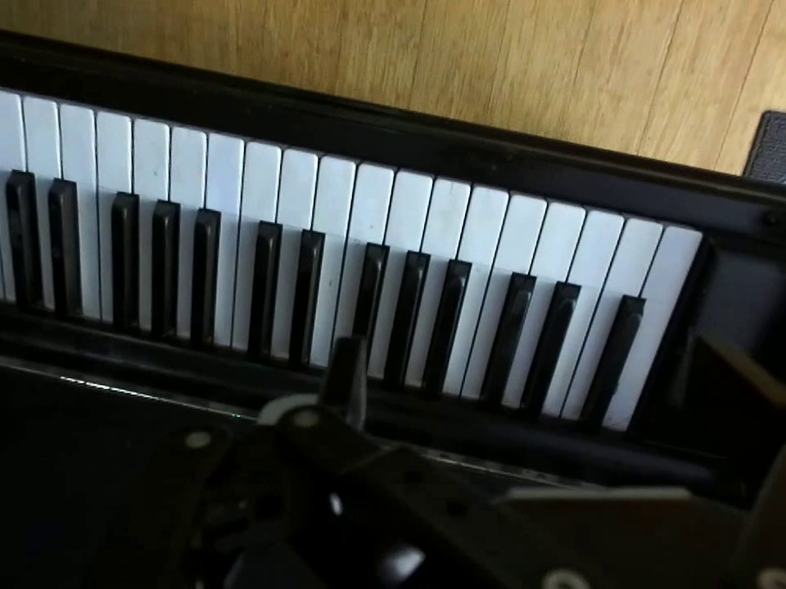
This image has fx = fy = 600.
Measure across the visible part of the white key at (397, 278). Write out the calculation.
True size ~ 14.1 cm
Endpoints: (382, 376), (415, 172)
Apparent size = sqrt((415 - 382)**2 + (376 - 172)**2) = 207 px
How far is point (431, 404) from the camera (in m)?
0.401
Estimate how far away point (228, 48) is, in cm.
110.1
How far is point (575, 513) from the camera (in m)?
0.093
